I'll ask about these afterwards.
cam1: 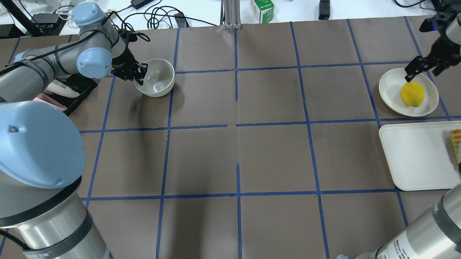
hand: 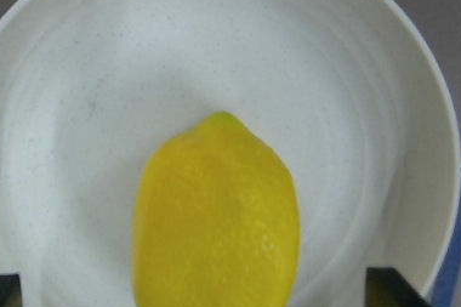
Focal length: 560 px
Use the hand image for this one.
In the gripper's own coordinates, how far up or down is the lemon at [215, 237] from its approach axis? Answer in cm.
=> 0.4 cm up in the tool frame.
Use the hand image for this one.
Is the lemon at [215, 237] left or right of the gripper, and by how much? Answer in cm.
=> I'd say 1.0 cm to the right.
